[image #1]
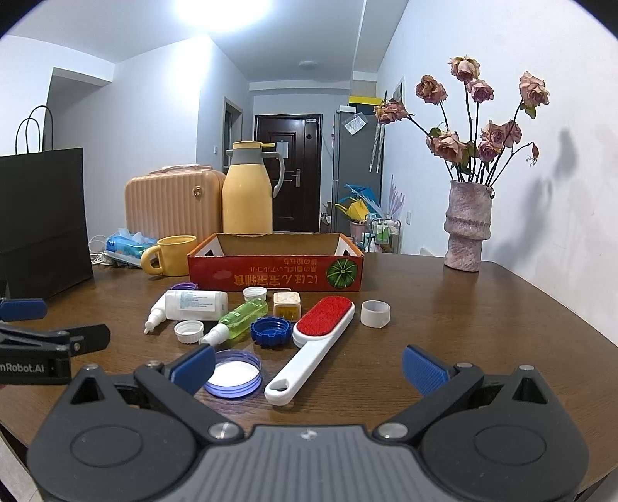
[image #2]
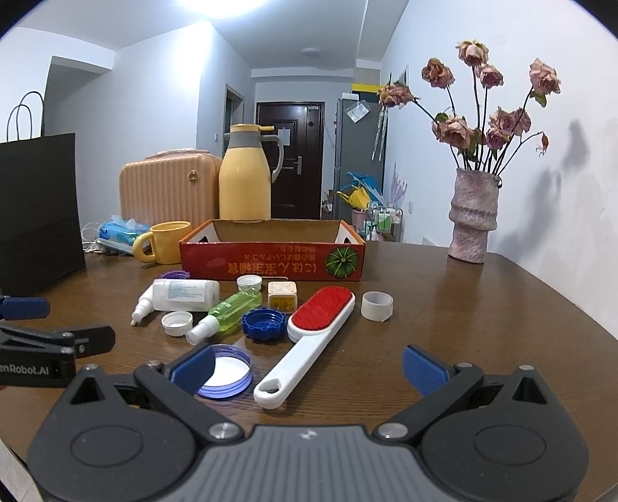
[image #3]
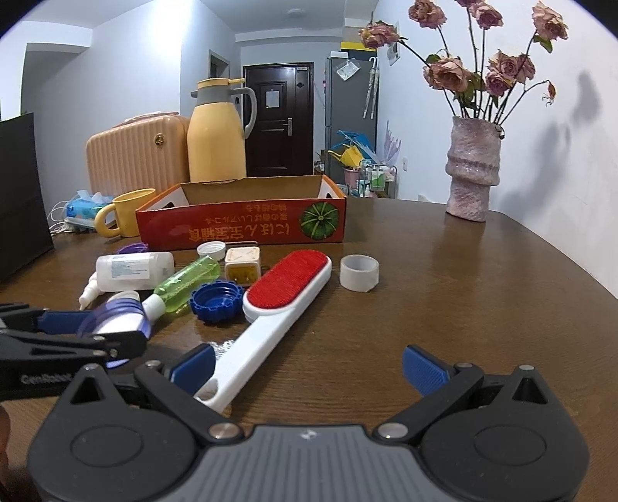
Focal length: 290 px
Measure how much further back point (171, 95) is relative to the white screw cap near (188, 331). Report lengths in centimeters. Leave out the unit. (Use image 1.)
207
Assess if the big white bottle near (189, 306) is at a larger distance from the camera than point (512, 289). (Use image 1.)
nope
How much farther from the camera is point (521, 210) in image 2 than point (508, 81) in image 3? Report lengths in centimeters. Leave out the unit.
33
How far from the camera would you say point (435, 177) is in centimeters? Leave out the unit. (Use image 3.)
131
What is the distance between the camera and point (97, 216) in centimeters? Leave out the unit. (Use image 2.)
291
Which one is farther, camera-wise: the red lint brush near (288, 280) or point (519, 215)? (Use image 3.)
point (519, 215)
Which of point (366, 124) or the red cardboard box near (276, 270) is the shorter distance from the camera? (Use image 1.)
red cardboard box near (276, 270)
